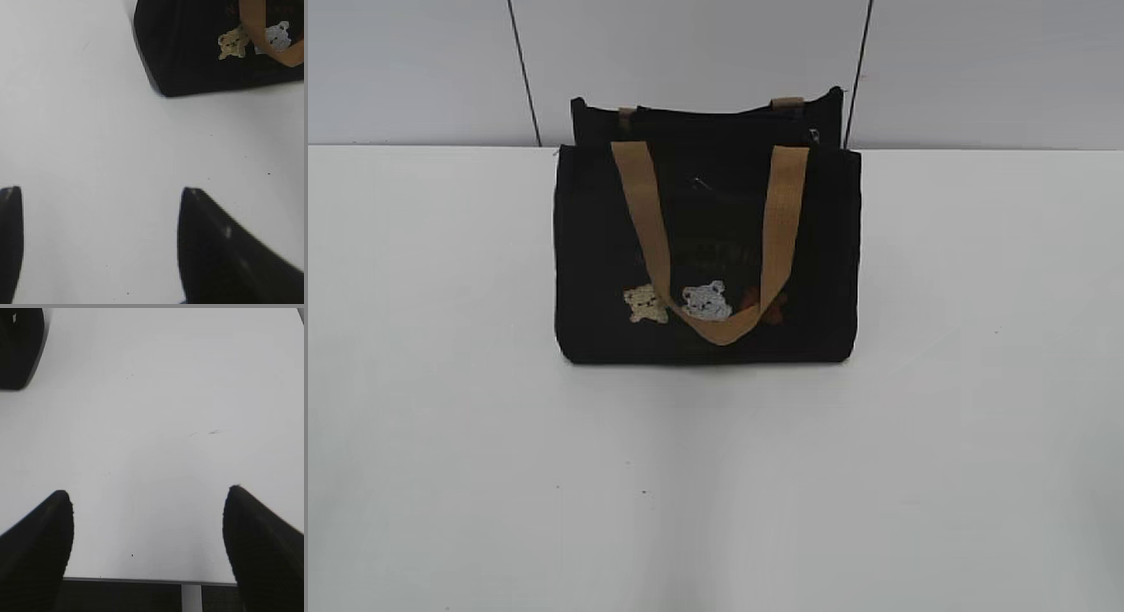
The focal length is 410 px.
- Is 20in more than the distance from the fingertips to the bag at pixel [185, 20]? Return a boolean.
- True
